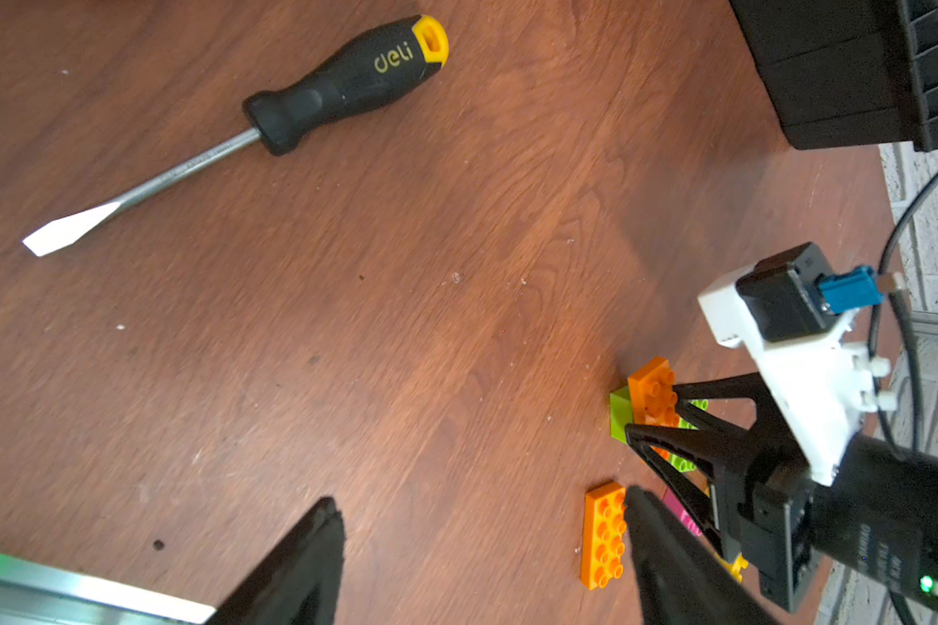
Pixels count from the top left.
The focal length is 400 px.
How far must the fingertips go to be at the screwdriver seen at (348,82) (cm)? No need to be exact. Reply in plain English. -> The straight-line distance between the gripper tips and the screwdriver seen at (348,82) is 15 cm.
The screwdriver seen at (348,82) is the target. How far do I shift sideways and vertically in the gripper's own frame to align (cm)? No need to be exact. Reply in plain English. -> To center the screwdriver seen at (348,82) on the tool axis, the gripper moves 6 cm to the left and 8 cm up.
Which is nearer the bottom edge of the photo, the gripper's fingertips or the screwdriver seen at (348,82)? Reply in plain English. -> The gripper's fingertips are closer to the bottom edge than the screwdriver seen at (348,82).
